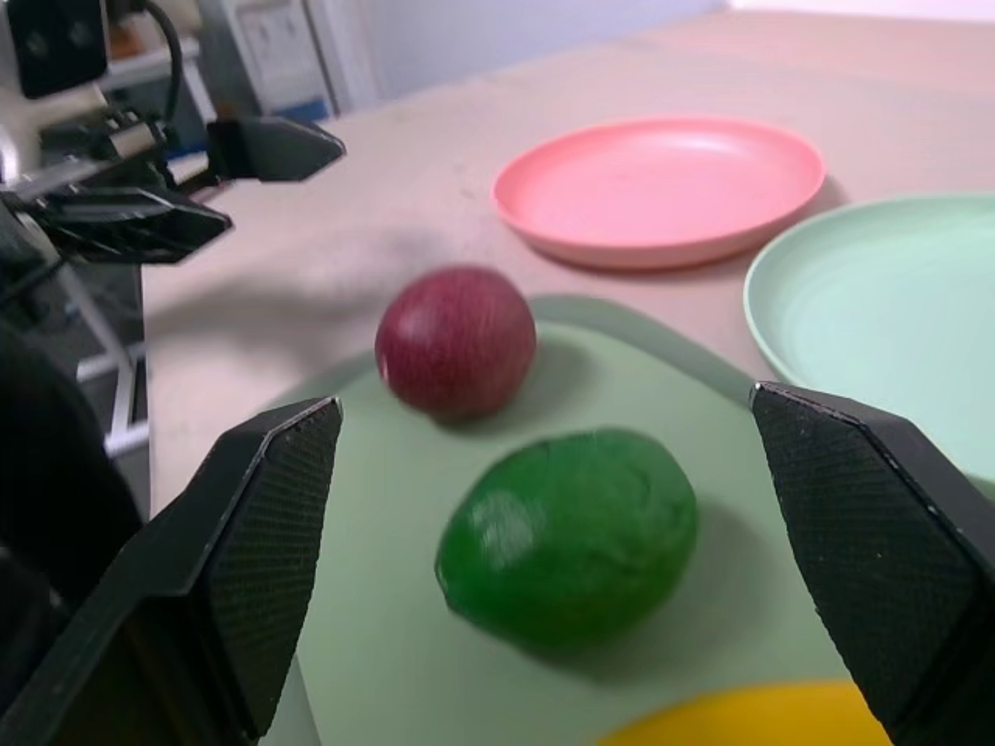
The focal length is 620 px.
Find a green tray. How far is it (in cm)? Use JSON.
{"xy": [412, 465], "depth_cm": 24.0}
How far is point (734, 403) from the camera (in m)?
0.232
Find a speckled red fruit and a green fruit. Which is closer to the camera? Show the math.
Speckled red fruit: at (457, 333), depth ≈ 22.2 cm
Green fruit: at (576, 532), depth ≈ 14.8 cm
Comparison: 14.8 < 22.2
Closer: green fruit
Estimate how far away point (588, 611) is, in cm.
14.4
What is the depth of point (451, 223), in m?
0.409
